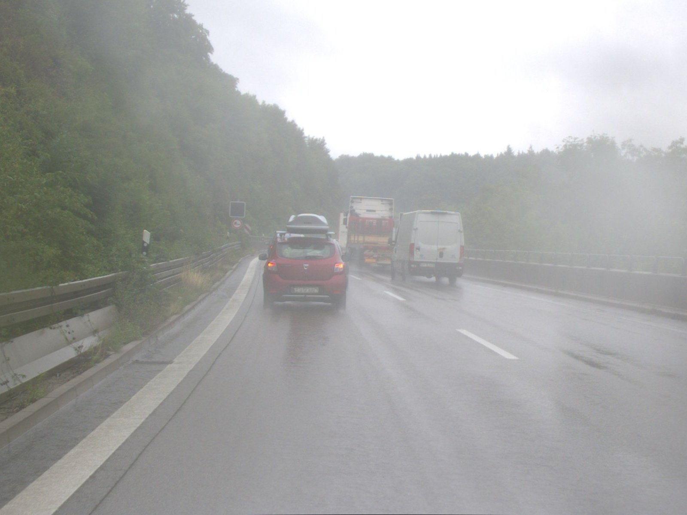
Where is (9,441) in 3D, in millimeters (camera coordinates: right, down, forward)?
(-2315, 1270, 10244)

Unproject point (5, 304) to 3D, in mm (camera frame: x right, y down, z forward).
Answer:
(-2890, 398, 12629)

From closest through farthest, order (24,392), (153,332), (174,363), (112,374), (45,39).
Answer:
1. (24,392)
2. (112,374)
3. (174,363)
4. (153,332)
5. (45,39)

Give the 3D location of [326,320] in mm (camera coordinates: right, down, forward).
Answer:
(-326, 1243, 29118)

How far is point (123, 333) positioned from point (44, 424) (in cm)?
664

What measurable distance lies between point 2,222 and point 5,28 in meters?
17.0

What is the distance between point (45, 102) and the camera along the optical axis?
112 feet

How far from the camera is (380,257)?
69.1 m

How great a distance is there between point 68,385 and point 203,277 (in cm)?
2065

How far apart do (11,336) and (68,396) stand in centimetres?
88

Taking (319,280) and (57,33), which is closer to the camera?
(319,280)

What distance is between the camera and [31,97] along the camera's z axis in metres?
34.2

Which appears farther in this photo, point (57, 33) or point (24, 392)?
point (57, 33)

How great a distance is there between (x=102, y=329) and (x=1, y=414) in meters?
5.96

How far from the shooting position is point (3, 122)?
27.3 m

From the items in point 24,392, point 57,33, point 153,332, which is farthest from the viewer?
point 57,33

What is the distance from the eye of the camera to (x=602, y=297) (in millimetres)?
37696

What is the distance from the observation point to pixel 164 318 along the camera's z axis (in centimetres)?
2065

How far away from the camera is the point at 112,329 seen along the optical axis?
59.0 feet

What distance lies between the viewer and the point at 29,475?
9.47 m

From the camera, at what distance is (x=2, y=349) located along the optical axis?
12817mm

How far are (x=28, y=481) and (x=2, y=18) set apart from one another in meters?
26.7

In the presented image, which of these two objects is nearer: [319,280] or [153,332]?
[153,332]
